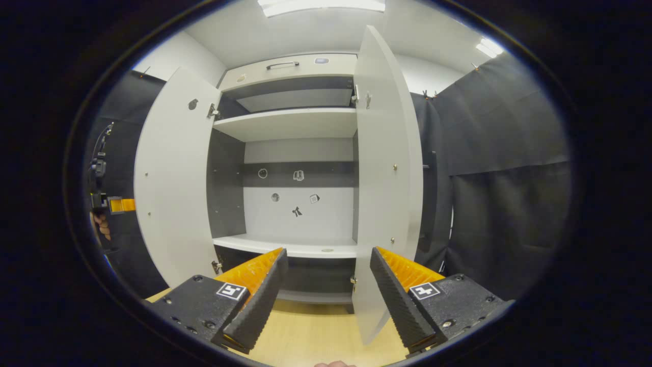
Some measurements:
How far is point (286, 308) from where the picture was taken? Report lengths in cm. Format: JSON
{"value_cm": 46.4}

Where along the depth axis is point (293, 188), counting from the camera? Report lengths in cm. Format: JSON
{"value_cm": 69.7}

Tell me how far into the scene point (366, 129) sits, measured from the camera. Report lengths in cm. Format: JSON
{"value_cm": 31.7}

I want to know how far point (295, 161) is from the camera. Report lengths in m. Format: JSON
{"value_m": 0.693}

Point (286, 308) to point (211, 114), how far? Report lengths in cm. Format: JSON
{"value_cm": 85.6}

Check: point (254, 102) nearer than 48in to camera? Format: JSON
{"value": true}

